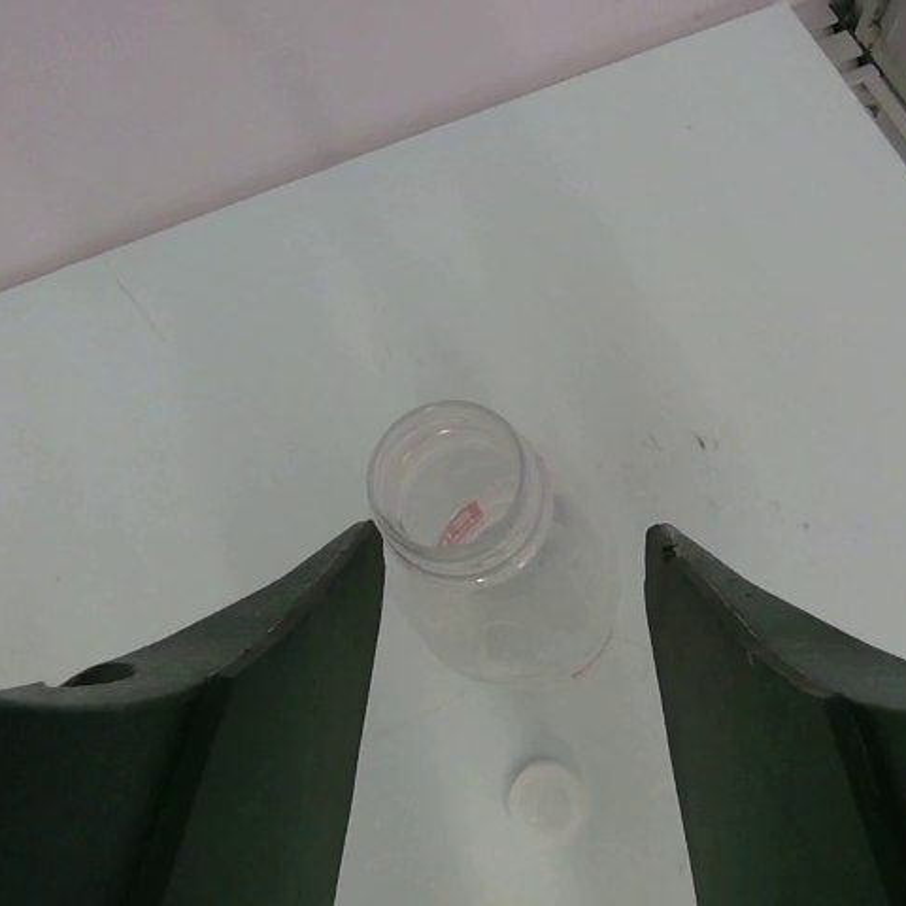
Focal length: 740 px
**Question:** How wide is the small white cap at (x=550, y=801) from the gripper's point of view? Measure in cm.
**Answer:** 3.3 centimeters

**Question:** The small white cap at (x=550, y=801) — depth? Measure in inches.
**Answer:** 12.1 inches

